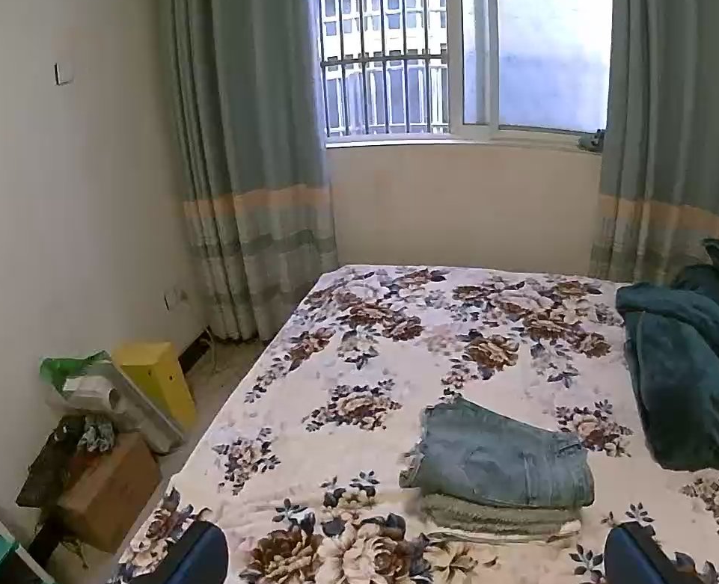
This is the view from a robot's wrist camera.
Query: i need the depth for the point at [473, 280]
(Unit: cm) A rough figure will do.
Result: About 178 centimeters.
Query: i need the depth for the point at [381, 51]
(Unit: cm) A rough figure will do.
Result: About 207 centimeters.
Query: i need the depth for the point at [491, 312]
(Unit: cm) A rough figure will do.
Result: About 154 centimeters.
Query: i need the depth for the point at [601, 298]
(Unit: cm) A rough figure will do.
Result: About 157 centimeters.
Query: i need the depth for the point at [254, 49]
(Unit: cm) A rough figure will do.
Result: About 182 centimeters.
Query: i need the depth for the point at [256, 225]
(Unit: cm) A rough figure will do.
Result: About 224 centimeters.
